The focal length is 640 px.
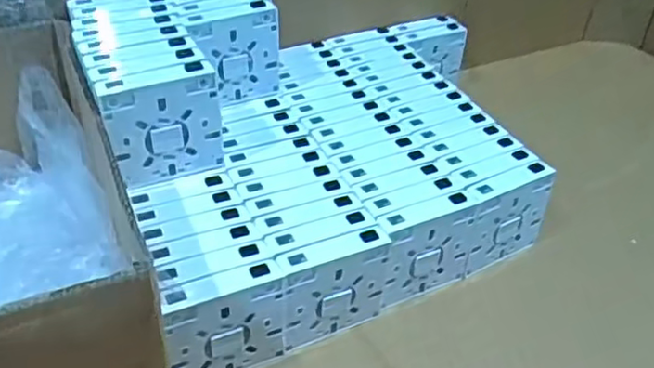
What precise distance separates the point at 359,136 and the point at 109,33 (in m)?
0.226

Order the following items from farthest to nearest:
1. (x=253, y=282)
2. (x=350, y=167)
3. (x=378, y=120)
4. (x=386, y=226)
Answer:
1. (x=378, y=120)
2. (x=350, y=167)
3. (x=386, y=226)
4. (x=253, y=282)

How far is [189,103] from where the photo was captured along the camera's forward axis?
18.89 inches

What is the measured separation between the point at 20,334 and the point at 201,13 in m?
0.323

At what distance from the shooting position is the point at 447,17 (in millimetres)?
774

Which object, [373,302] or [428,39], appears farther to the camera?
[428,39]

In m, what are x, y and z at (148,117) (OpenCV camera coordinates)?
(-0.131, -0.049, 0.471)

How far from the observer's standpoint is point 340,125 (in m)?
0.586

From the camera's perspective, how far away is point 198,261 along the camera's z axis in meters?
0.442

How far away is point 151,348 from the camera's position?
0.379 m

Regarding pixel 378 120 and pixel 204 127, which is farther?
pixel 378 120

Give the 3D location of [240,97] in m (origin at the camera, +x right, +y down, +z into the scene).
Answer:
(-0.081, -0.082, 0.603)

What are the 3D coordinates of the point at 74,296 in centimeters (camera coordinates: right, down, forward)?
(-13.0, 5.8, 33.1)

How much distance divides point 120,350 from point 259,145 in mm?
237

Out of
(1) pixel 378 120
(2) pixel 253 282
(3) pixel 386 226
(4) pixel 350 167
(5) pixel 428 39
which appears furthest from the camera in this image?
(5) pixel 428 39

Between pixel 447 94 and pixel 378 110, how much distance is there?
0.079 metres

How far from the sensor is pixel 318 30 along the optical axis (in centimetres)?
70.9

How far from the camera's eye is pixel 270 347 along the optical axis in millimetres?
473

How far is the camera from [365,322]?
512 millimetres

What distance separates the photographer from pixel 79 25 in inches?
20.66

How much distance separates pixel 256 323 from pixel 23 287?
0.156 metres

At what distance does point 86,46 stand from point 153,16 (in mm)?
69

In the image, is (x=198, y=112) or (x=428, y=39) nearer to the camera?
(x=198, y=112)
